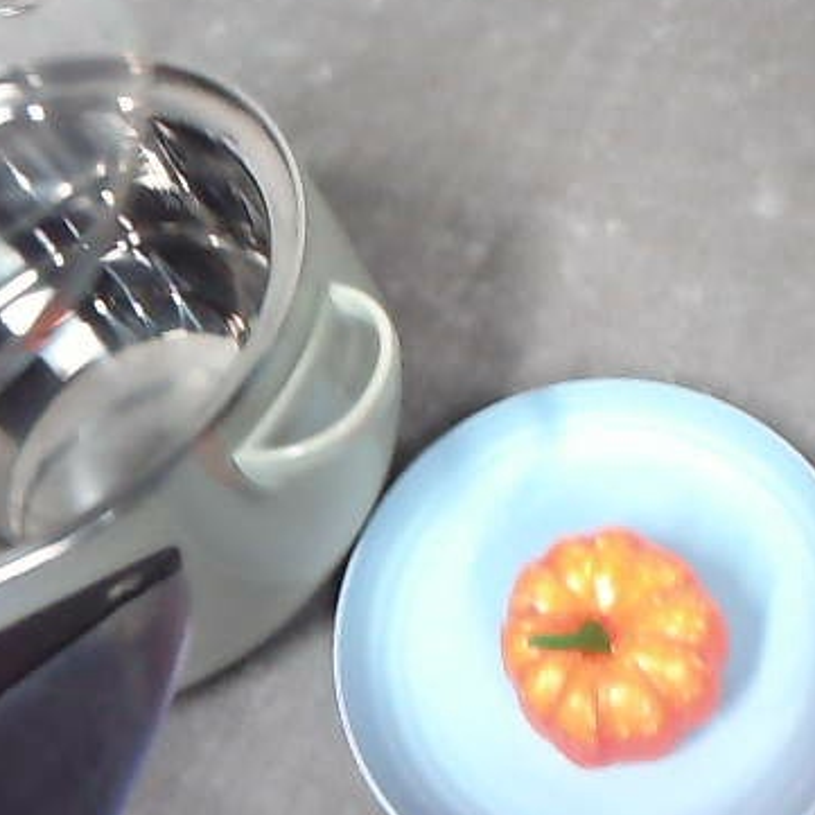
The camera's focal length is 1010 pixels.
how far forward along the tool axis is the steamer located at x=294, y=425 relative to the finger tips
That'd be 19.3 centimeters.
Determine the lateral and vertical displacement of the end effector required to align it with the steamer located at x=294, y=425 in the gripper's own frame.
It's 8.4 centimeters left and 6.4 centimeters down.
